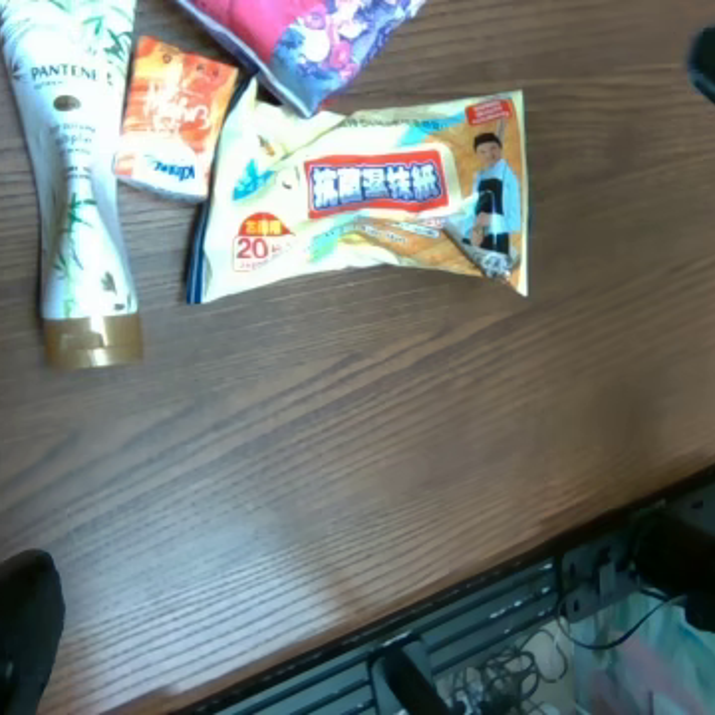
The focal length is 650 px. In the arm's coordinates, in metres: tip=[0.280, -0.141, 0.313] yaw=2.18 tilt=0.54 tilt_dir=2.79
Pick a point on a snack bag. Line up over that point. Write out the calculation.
Snack bag: at (388, 187)
Going straight down, the gripper lands at: (145, 335)
Error right in the picture ≈ 0.134 m
Error up in the picture ≈ 0.089 m
Picture right, in the arm's axes = (cos(yaw), sin(yaw)) = (cos(2.18), sin(2.18)) = (-0.572, 0.820)
Picture up, in the arm's axes = (-sin(yaw), cos(yaw)) = (-0.820, -0.572)
Move = error right · picture right + error up · picture up = 0.134 · (-0.572, 0.820) + 0.089 · (-0.820, -0.572) = (-0.150, 0.059) m
New position = tip + move = (0.280, -0.141) + (-0.150, 0.059) = (0.130, -0.082) m
Length of the move = √((-0.150)² + 0.059²) = 0.161 m
Already lined up (within 0.02 m)? 0.161 ≥ 0.02, so no
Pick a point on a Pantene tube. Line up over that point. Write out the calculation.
Pantene tube: at (64, 36)
Going straight down, the gripper lands at: (145, 335)
Error right in the picture ≈ -0.036 m
Error up in the picture ≈ 0.152 m
Picture right, in the arm's axes = (cos(yaw), sin(yaw)) = (cos(2.18), sin(2.18)) = (-0.572, 0.820)
Picture up, in the arm's axes = (-sin(yaw), cos(yaw)) = (-0.820, -0.572)
Move = error right · picture right + error up · picture up = -0.036 · (-0.572, 0.820) + 0.152 · (-0.820, -0.572) = (-0.104, -0.116) m
New position = tip + move = (0.280, -0.141) + (-0.104, -0.116) = (0.176, -0.257) m
Length of the move = √((-0.104)² + (-0.116)²) = 0.156 m
Already lined up (within 0.02 m)? 0.156 ≥ 0.02, so no
